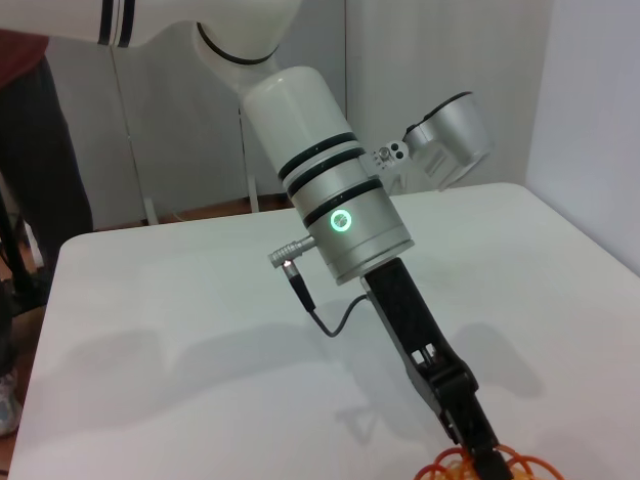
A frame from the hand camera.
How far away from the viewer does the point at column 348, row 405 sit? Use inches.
20.1 in

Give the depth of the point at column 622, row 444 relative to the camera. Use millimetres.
477 mm

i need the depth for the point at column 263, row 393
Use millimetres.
522 mm

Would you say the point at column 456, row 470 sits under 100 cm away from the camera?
yes

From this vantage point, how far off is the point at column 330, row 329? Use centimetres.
59.6 cm

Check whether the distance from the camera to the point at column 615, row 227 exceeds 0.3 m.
yes

